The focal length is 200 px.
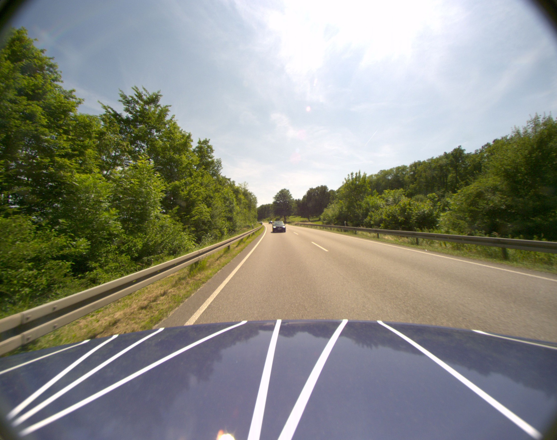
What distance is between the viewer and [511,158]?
9.91 meters

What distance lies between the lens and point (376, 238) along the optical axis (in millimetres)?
14420

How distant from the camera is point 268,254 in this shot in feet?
31.6

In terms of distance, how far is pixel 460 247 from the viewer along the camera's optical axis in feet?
31.1

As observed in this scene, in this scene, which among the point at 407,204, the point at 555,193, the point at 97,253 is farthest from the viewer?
the point at 407,204

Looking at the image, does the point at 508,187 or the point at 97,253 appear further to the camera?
the point at 508,187

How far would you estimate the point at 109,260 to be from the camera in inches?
240

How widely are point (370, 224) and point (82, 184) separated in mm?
22624

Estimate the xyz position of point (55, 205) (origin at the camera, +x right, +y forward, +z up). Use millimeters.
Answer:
(-6483, 5666, 484)

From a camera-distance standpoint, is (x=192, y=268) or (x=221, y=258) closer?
(x=192, y=268)

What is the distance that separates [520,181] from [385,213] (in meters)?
9.60

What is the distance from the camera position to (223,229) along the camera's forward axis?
1788cm

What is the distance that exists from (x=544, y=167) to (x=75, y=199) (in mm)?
18655

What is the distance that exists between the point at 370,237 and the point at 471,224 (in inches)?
252

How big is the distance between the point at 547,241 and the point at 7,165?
19.3 meters

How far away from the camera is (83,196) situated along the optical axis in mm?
5667

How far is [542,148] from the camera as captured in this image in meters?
9.73

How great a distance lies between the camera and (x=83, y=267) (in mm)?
5660

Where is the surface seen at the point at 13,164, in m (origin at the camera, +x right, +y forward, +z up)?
(-7.20, 5.30, 1.56)

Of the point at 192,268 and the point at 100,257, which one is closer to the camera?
the point at 192,268

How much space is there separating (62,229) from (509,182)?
19.2m

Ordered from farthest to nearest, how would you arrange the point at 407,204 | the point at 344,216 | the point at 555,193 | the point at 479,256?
the point at 344,216
the point at 407,204
the point at 555,193
the point at 479,256

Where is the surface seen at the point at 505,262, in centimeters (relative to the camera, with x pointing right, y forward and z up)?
(734, 635, -129)
